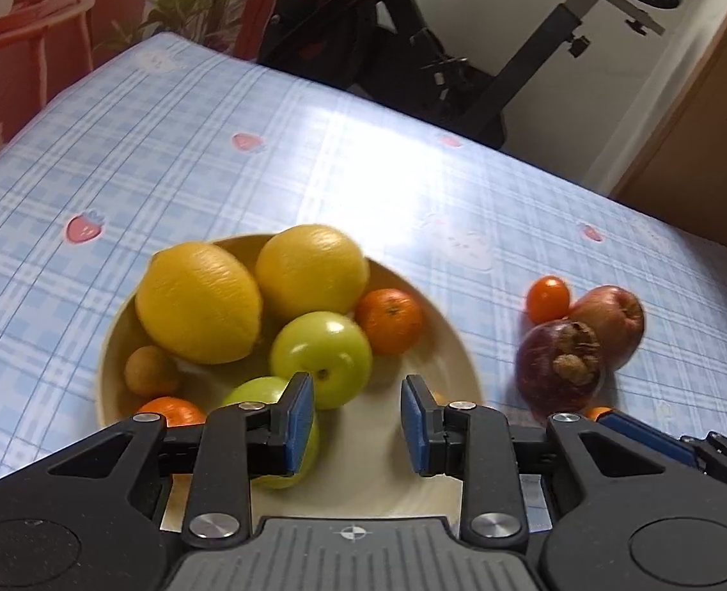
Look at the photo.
Query: Depth-wise, which is further back, the spot at pixel (329, 341) or the plate near (467, 370)?
Result: The plate near (467, 370)
Query: the depth at the spot at pixel (113, 75) (meters)?
Result: 0.379 m
Query: How distant is the plate near (467, 370) from the table near (45, 197) (meters)?
Result: 0.293 m
Query: Guess how far the table near (45, 197) is from the lens. Report lengths in meters.
Result: 0.267 m
Query: Is the spot at pixel (289, 334) farther from the camera than the spot at pixel (714, 4), or is it the other way around?
Result: The spot at pixel (714, 4)
Query: How far into the scene is the spot at pixel (461, 109), counting from the camera (meters)?
Result: 1.020 m
Query: Please report the distance between the lens and the spot at pixel (589, 98). Report lengths in meters.
Result: 1.110 m
